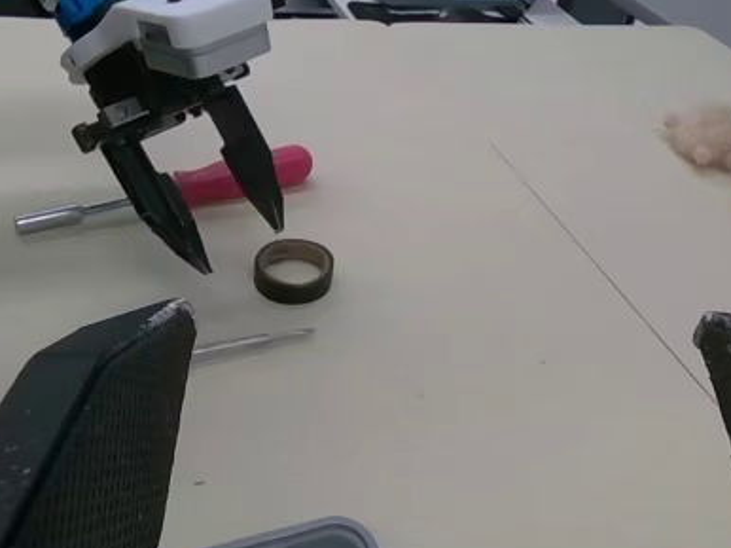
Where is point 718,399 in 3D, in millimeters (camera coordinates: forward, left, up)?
(96, -47, -17)

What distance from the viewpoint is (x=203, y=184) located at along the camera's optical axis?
425 millimetres

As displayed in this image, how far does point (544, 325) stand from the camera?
0.398 metres

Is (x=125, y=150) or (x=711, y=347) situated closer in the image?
(x=711, y=347)

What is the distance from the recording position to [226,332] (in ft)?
1.176

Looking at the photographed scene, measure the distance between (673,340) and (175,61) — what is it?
295 mm

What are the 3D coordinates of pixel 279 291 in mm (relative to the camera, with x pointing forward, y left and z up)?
(375, 43, -9)

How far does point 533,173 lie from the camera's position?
0.527m

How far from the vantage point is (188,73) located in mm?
290

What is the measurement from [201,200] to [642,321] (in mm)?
261

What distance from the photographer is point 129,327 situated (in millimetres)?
87

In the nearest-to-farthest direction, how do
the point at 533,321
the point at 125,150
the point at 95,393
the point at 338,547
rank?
1. the point at 95,393
2. the point at 338,547
3. the point at 125,150
4. the point at 533,321

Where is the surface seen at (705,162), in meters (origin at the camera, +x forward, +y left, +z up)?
(0.560, -0.263, 0.086)

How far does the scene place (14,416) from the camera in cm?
6.8

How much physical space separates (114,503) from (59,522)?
0.011 metres

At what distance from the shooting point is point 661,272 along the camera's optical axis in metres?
0.454

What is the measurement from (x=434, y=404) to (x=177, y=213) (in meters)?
0.151

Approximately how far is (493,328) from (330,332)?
87mm

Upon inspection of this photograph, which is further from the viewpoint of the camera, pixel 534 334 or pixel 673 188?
pixel 673 188

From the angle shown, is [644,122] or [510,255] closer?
[510,255]

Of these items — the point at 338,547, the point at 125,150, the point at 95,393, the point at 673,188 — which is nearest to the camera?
the point at 95,393

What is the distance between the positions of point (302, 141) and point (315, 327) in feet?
0.594

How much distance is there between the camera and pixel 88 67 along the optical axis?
32.1cm
